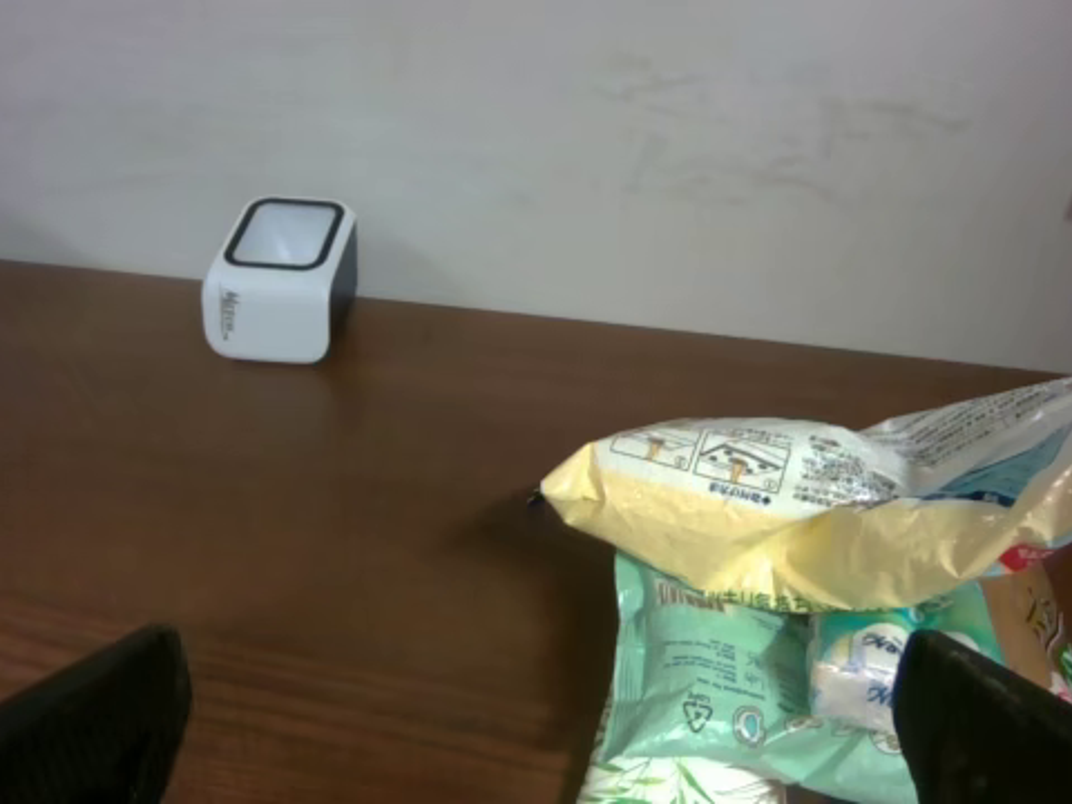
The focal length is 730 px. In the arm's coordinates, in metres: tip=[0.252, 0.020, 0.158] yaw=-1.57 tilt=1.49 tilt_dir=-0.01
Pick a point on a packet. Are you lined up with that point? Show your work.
Packet: pixel (805, 514)
Where the gripper would land if lowered straight down: below the image
Offset right in the image ≈ 0.096 m
Offset up in the image ≈ 0.133 m
Image right, in the arm's axes = (cos(yaw), sin(yaw)) = (cos(-1.57), sin(-1.57)) = (0.001, -1.000)
Image up, in the arm's axes = (-sin(yaw), cos(yaw)) = (1.000, 0.001)
Move = offset right × image right + offset up × image up = 0.096 × (0.001, -1.000) + 0.133 × (1.000, 0.001) = (0.133, -0.096) m
Goal = tip + move = (0.252, 0.020) + (0.133, -0.096) = (0.385, -0.076) m
Length of the move = √(0.133² + (-0.096)²) = 0.164 m
Lined up (within 0.02 m)? 0.164 ≥ 0.02, so no
